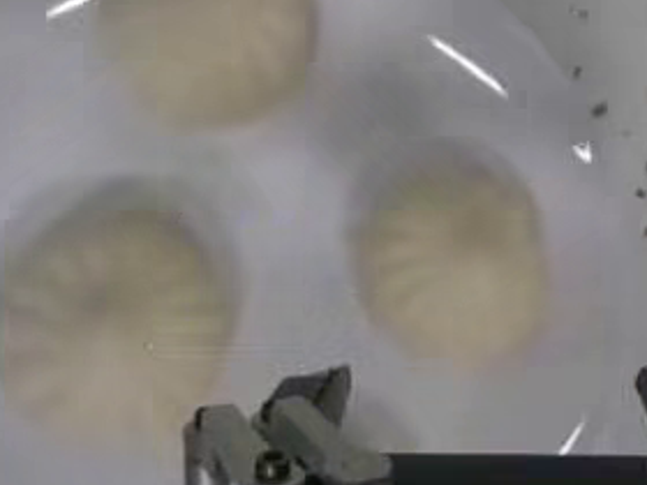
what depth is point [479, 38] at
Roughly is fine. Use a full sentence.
The camera sees point [479, 38] at a depth of 33 centimeters.
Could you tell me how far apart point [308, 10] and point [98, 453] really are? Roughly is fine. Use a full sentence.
The 3D distance between point [308, 10] and point [98, 453] comes to 19 centimeters.
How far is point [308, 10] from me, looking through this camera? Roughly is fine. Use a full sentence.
Point [308, 10] is at a depth of 32 centimeters.
